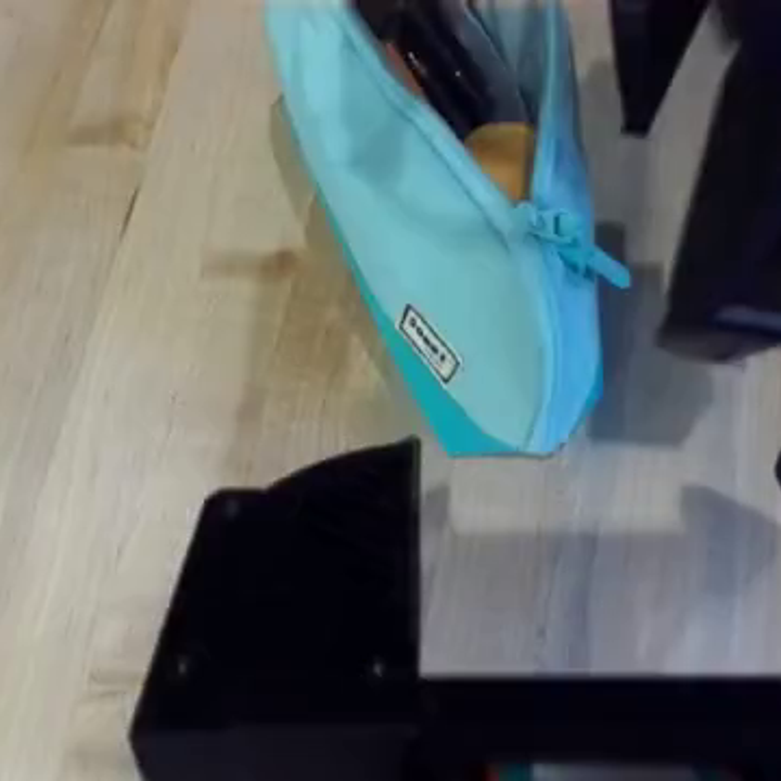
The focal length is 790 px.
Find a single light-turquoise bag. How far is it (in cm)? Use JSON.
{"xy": [441, 261], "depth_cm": 29.6}
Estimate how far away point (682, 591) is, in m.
0.320
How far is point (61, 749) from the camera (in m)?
0.328
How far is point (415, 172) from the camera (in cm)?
29.7
